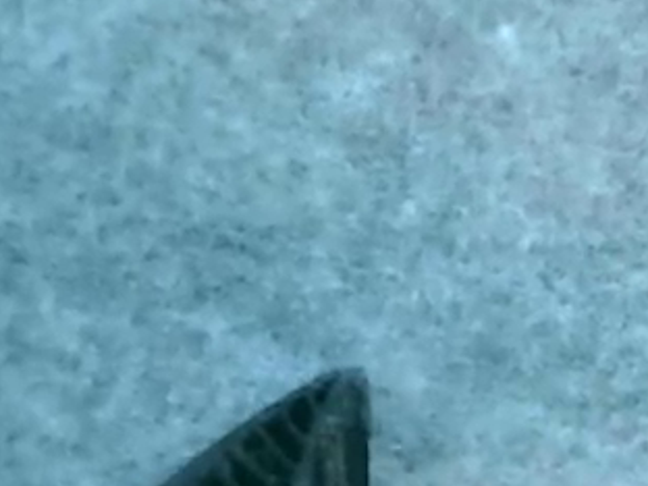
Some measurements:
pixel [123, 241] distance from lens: 0.117 meters
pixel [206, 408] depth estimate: 0.120 meters
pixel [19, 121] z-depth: 0.114 meters
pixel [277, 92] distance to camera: 0.115 meters
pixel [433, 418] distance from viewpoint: 0.121 meters
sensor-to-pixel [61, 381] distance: 0.118 meters
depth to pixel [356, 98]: 0.116 meters
